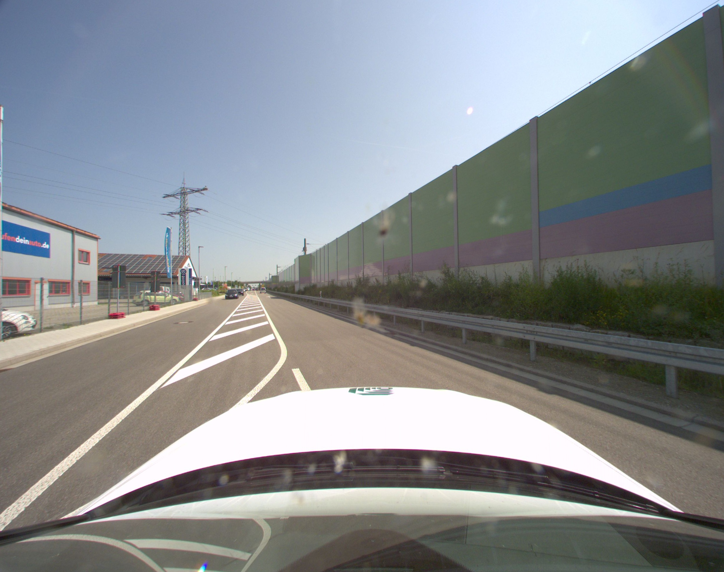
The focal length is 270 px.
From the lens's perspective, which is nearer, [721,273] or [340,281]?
[721,273]

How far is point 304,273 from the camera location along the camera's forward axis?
1723 inches

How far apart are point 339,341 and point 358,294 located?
10615 millimetres

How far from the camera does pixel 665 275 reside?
5.37m

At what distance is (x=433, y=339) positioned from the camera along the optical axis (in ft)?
26.1

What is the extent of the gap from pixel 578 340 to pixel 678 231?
12.5 ft

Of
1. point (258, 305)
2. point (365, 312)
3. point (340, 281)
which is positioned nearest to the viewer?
point (365, 312)

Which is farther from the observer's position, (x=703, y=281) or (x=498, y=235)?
(x=498, y=235)

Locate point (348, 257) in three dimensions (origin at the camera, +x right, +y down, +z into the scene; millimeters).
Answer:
(-1784, -2578, 26029)

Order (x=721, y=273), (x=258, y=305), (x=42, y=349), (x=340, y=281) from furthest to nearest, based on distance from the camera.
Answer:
(x=340, y=281), (x=258, y=305), (x=42, y=349), (x=721, y=273)

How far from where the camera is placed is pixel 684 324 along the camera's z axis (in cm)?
489

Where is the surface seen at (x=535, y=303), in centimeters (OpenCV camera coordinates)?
(473, 52, 761)

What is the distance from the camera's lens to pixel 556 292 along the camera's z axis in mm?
6744

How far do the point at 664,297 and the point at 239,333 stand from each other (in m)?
11.4

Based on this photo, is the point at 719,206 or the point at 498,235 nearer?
the point at 719,206

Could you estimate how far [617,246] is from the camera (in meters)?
6.83

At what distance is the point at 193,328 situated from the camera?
11.2 metres

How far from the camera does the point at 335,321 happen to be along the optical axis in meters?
12.6

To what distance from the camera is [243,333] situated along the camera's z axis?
9399 millimetres

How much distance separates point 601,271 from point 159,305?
86.1 feet

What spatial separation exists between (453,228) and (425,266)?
8.85 feet

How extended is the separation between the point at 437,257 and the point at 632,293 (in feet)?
27.1

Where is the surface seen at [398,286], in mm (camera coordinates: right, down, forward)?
(1695, 130, 14721)
